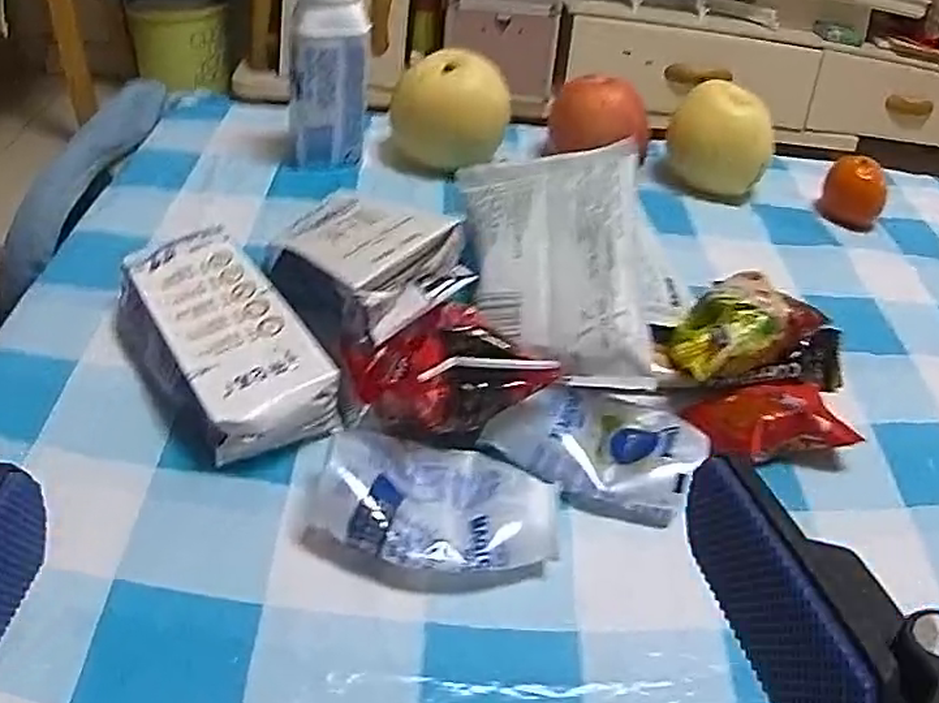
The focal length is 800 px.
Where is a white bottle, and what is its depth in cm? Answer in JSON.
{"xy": [327, 35], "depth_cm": 48.6}
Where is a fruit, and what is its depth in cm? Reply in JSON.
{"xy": [451, 106], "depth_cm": 51.0}
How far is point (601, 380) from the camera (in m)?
0.321
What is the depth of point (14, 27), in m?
1.418
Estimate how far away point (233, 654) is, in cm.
23.9
